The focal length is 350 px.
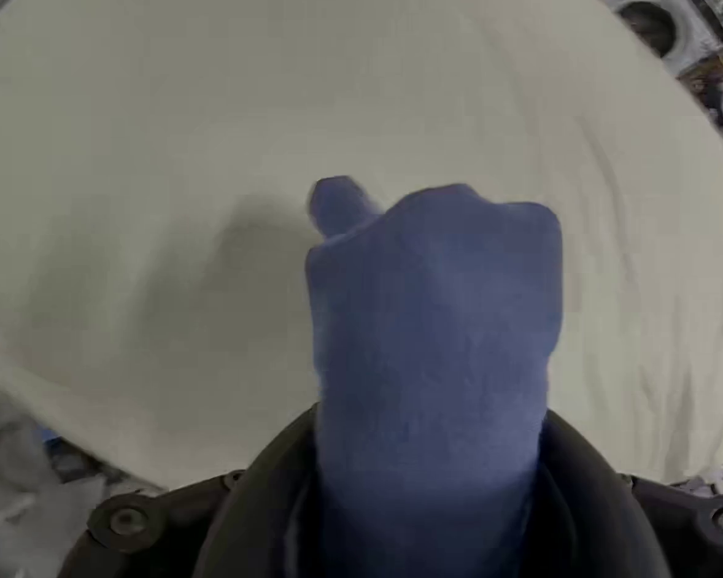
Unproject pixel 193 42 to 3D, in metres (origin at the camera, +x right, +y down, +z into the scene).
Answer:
(-0.148, -0.189, 0.219)

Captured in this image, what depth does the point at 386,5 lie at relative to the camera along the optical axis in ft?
0.93

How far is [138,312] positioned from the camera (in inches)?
8.09

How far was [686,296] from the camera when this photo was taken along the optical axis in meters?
0.43

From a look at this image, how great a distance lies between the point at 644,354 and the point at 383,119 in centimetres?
45.2

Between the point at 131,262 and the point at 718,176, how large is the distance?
1320mm

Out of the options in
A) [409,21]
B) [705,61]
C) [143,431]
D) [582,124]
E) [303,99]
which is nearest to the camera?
[143,431]

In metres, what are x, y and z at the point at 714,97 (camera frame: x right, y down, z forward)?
(4.031, -2.098, 2.123)

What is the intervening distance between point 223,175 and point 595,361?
0.41 m

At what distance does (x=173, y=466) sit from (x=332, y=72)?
1.049 feet

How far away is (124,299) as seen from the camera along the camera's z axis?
0.20m

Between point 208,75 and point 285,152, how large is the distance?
93mm

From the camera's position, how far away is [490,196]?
295 millimetres

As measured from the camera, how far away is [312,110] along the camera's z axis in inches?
9.66

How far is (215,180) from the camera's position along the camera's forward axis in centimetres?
22.6

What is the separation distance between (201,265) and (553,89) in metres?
0.46

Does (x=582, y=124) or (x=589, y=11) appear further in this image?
(x=589, y=11)

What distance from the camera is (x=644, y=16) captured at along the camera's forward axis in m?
0.81

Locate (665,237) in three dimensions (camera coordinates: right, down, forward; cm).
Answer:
(50.0, -6.9, 42.5)

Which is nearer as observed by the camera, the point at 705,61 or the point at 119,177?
the point at 119,177

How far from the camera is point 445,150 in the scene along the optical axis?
285 mm

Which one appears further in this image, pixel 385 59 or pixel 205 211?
pixel 385 59

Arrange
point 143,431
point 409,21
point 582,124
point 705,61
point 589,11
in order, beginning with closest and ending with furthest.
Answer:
point 143,431
point 409,21
point 582,124
point 589,11
point 705,61
